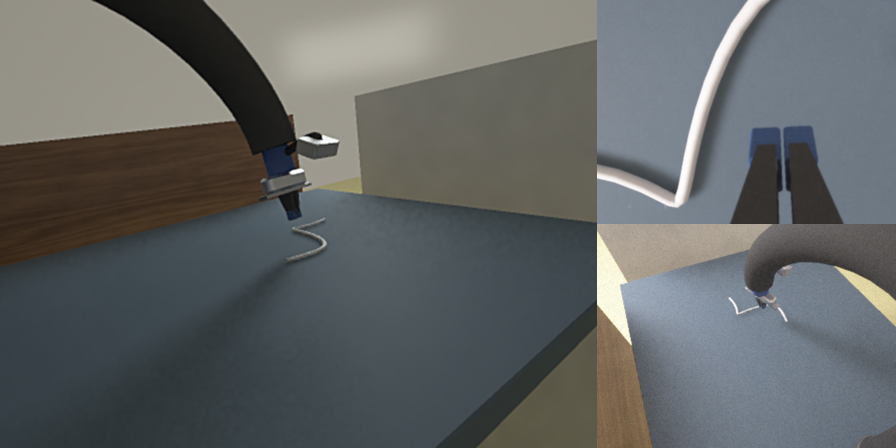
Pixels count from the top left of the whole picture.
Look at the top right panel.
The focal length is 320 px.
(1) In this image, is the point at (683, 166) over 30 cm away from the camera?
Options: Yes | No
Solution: No
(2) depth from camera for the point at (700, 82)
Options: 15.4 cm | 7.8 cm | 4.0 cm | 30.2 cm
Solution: 15.4 cm
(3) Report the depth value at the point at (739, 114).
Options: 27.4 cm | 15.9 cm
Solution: 15.9 cm
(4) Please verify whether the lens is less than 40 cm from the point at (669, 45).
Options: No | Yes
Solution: Yes
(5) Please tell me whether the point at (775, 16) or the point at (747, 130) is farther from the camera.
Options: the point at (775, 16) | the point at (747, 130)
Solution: the point at (747, 130)
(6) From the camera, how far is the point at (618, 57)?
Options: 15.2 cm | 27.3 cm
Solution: 15.2 cm
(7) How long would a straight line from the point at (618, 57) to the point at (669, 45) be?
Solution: 2.4 cm
